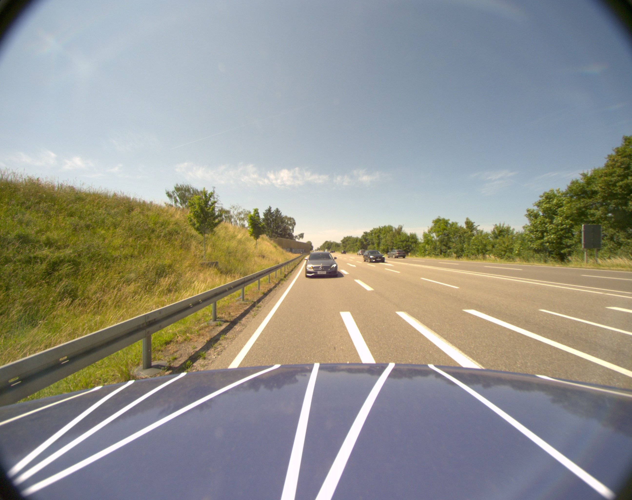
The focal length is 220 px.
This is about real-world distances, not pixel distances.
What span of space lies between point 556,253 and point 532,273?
468 inches

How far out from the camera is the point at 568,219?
20318 mm

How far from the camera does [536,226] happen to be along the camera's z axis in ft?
69.8

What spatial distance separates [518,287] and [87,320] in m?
15.3

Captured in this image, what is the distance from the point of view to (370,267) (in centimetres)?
1940

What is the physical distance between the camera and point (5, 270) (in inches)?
289

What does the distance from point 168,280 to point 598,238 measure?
89.3 feet

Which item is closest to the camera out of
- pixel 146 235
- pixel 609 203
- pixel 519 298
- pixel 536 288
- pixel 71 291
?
pixel 519 298

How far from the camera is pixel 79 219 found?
36.2 feet

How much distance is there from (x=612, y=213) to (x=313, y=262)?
71.1 ft

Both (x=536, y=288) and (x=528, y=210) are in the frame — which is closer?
(x=536, y=288)

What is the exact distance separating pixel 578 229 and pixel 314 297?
23.8 meters

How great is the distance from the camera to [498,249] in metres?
26.5

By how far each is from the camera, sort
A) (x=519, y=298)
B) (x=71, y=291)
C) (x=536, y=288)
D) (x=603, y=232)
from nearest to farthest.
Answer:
(x=519, y=298) < (x=71, y=291) < (x=536, y=288) < (x=603, y=232)

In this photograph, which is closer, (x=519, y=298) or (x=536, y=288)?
(x=519, y=298)

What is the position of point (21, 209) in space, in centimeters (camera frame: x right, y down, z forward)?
(-1310, -190, 984)

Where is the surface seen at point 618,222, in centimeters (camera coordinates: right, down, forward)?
(2169, -213, 1597)

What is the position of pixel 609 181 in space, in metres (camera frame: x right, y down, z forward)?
(19.53, -4.75, 14.81)

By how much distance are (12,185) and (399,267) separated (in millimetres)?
23730

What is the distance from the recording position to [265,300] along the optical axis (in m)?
7.74

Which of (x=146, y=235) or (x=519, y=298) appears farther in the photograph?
(x=146, y=235)

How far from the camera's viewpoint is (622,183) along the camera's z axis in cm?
1402

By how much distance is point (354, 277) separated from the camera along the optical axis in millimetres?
13080
